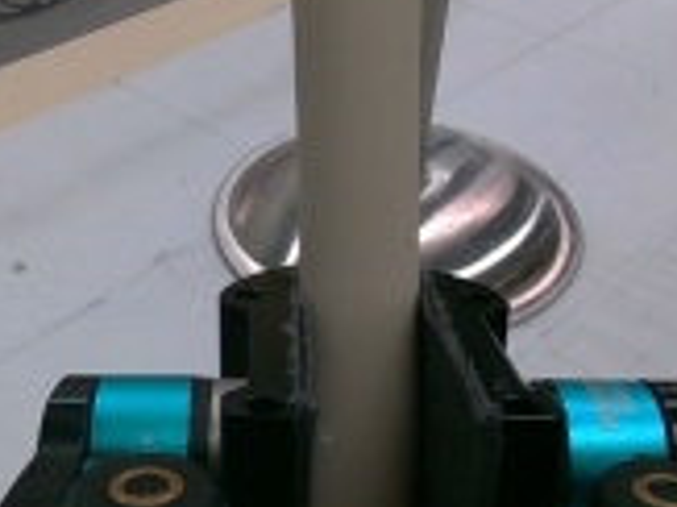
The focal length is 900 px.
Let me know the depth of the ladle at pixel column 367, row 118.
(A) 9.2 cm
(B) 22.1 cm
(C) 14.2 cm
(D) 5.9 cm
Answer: (A) 9.2 cm
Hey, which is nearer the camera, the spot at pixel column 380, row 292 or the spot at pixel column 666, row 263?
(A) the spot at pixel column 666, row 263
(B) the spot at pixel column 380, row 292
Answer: (B) the spot at pixel column 380, row 292
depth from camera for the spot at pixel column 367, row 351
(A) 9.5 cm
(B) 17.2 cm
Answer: (A) 9.5 cm
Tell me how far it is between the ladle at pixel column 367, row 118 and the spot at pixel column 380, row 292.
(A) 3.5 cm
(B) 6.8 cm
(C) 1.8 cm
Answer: (C) 1.8 cm
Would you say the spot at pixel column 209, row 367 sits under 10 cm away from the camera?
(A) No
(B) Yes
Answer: (A) No
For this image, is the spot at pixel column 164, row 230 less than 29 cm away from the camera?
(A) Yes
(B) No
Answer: (B) No
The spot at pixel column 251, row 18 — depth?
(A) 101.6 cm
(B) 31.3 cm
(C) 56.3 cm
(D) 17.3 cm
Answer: (C) 56.3 cm
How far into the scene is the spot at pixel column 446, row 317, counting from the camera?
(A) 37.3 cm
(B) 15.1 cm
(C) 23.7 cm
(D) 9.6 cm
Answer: (D) 9.6 cm
